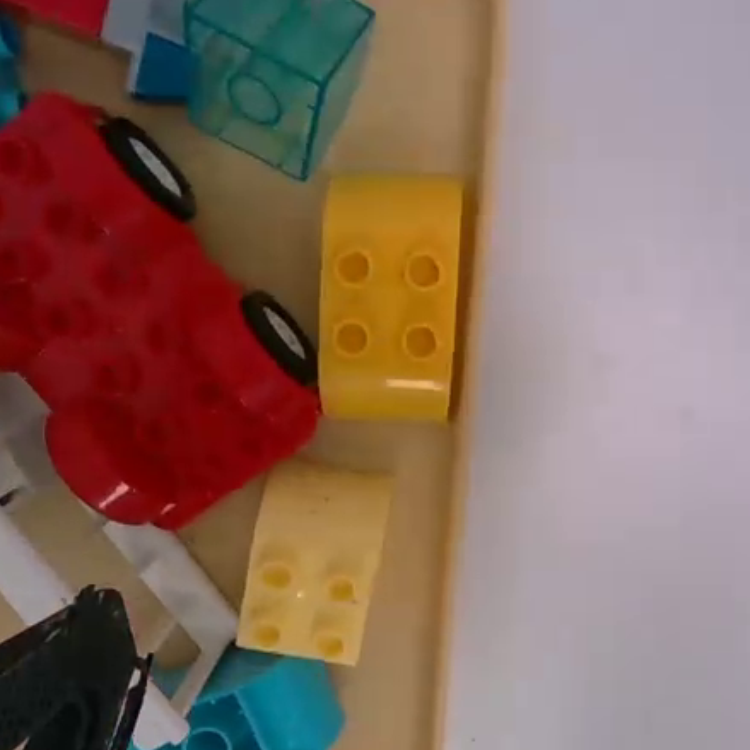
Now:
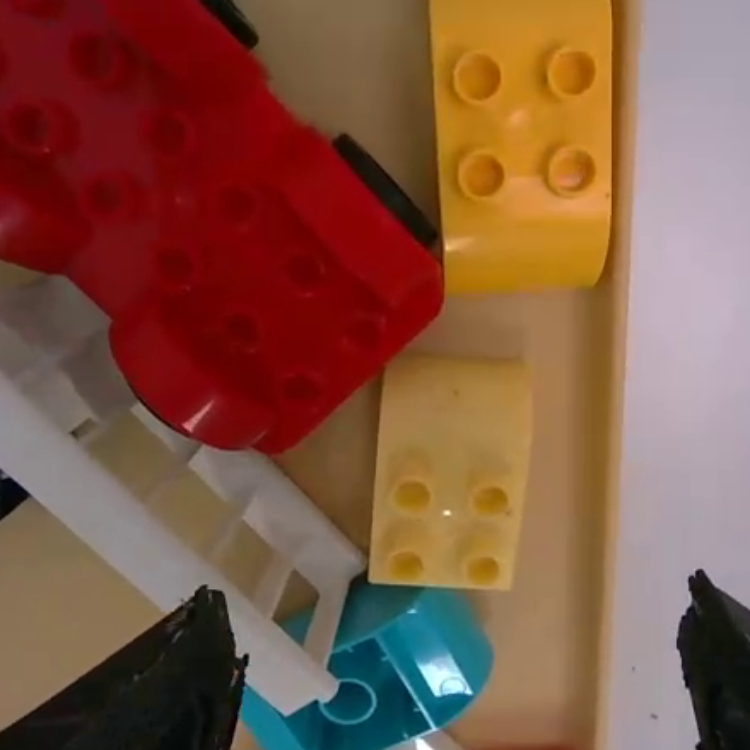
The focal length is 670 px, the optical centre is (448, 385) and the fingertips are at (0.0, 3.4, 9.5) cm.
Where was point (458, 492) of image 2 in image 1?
[316, 579]
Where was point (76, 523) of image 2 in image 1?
out of view
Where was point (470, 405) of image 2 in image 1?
[334, 511]
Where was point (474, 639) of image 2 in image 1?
[327, 703]
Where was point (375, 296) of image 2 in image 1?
[258, 419]
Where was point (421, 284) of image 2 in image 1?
[295, 414]
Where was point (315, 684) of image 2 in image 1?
[172, 727]
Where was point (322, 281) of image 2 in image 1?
[222, 402]
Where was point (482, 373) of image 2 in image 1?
[350, 484]
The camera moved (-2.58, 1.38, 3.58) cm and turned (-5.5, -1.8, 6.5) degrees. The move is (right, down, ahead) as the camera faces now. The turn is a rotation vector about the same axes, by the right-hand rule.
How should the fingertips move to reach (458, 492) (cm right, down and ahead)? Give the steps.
Match in image 1: (316, 579)
Lens distortion: small
Without the rotation = (316, 579) rotated by (5.5, 1.8, -6.5) degrees = (359, 522)
Disparity in x = 359 - 458 = -99 px
Pixels from centre = 359 - 448 = -89 px
Depth = (focal length * move right - pixels from centre * move ahead) / disparity = (670 * (-2.58) - (-89) * 3.58) / (-99) = (-1728.6 - (-318.62)) / (-99) = -1409.98 / (-99) = 14.2 cm
Right of the camera = (x - centre x) * depth / focal length = (458 - 448) * 14.2 / 670 = 0.2 cm
Down from the camera = (y - centre y) * depth / focal length = (492 - 385) * 14.2 / 670 = 2.3 cm
From the fingertips = (right, down, depth) - fingertips = (0.2, 2.3, 14.2) - (0.0, 3.4, 9.5) = (0.2, -1.1, 4.7) cm
Between the fingers? no
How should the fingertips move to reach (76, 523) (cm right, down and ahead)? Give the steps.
Match in image 1: out of view, so can't triangulate
Depth ≈ 11.4 cm
Right of the camera = (x - centre x) * depth / focal length = (76 - 448) * 11.4 / 670 = -6.3 cm
Down from the camera = (y - centre y) * depth / focal length = (523 - 385) * 11.4 / 670 = 2.3 cm
From the fingertips = (right, down, depth) - fingertips = (-6.3, 2.3, 11.4) - (0.0, 3.4, 9.5) = (-6.3, -1.1, 1.9) cm
Between the fingers? no
